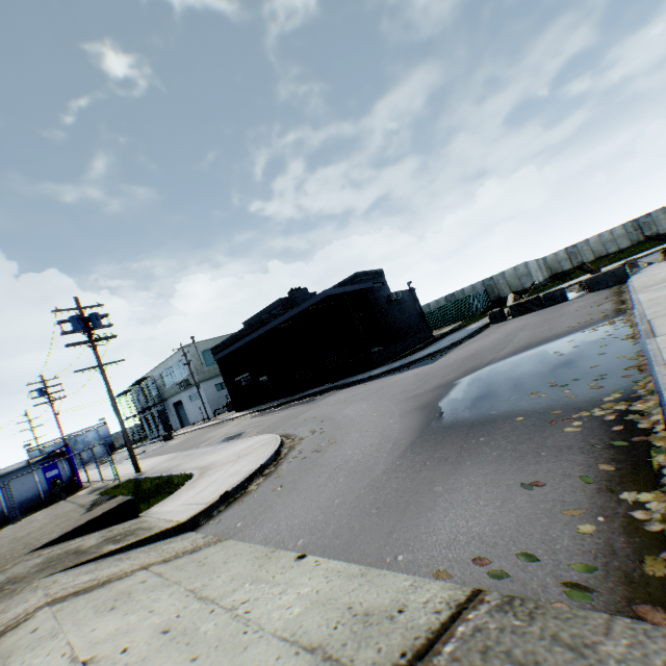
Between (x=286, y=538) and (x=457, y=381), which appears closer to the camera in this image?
(x=286, y=538)

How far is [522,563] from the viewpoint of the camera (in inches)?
111

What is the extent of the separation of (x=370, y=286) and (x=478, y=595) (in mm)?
23139

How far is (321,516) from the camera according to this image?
5074 mm

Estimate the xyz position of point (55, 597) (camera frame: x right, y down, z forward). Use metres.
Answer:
(-3.52, 3.36, 4.23)

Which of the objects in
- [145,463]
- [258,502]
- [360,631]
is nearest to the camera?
[360,631]

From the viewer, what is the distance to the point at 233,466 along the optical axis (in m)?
9.95

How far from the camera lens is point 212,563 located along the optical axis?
4496 millimetres

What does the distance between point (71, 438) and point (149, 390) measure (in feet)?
63.9

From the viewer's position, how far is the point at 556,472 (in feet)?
12.6

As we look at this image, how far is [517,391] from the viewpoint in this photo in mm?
7102

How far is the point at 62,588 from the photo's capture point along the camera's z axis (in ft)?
14.9

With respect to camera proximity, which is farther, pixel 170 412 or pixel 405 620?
pixel 170 412

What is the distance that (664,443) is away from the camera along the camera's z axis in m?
3.53

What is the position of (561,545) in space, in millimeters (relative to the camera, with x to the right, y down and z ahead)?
(1943, 1810, 2832)

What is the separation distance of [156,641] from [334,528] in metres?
2.34

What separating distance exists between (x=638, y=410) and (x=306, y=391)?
2247 cm

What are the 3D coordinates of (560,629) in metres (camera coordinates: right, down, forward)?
(1.44, 1.87, 2.11)

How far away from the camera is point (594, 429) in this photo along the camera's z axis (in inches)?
174

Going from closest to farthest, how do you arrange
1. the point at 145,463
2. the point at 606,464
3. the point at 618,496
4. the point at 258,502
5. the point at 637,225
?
the point at 618,496 → the point at 606,464 → the point at 258,502 → the point at 145,463 → the point at 637,225

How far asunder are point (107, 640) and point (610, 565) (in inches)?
165

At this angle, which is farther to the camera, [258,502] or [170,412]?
[170,412]

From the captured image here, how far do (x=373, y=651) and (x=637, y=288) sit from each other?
51.1 ft
